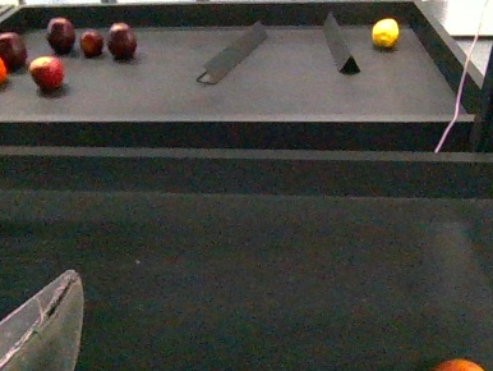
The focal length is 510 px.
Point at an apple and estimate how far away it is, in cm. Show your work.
Position in the image: (46, 69)
Opposite edges: (45, 56), (45, 91)
Apparent size = 91 - 56 = 35 px
True size ≈ 7.8 cm
Depth = focal length × true size / apparent size = 510 × 7.8 / 35 = 113.7 cm
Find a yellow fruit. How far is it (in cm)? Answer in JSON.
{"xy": [386, 28], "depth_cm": 131.5}
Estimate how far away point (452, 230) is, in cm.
73.8
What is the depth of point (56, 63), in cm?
116.1
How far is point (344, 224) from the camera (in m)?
0.755
